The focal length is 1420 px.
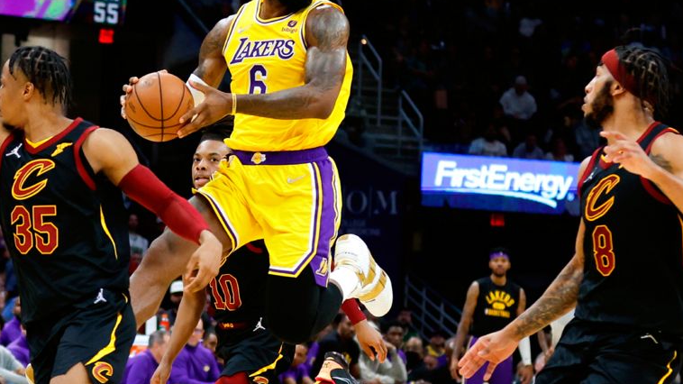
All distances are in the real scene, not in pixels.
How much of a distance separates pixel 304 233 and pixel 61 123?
146 cm

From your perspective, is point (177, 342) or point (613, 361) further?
point (177, 342)

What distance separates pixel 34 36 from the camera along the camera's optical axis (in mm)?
23672

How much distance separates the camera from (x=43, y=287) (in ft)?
16.8

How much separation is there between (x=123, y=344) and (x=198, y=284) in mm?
368

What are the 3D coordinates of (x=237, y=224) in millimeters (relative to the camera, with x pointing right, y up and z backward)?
(-461, -145, -6287)

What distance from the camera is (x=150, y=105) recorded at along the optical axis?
5679 mm

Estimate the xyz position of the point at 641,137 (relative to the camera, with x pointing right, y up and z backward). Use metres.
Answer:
(1.10, 0.20, -5.31)

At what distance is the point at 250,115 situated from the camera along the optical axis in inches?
242

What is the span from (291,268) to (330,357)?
3.86 feet

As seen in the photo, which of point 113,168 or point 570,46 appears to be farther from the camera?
point 570,46

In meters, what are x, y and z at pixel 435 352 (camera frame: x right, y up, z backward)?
(1.11, -1.89, -16.82)

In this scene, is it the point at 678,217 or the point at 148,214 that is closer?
the point at 678,217

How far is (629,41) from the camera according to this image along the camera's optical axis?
72.5ft

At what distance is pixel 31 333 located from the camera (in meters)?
5.25

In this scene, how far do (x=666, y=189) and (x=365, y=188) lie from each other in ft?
56.2

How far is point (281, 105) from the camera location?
5921 millimetres

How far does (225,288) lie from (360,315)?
0.77 m

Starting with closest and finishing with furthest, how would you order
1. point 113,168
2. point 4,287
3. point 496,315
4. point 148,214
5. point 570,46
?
point 113,168 < point 496,315 < point 4,287 < point 148,214 < point 570,46

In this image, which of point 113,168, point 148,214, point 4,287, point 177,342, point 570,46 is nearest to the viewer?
point 113,168

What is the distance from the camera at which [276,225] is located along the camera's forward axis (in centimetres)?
632

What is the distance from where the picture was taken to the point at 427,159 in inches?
851

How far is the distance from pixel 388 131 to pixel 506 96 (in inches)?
90.9
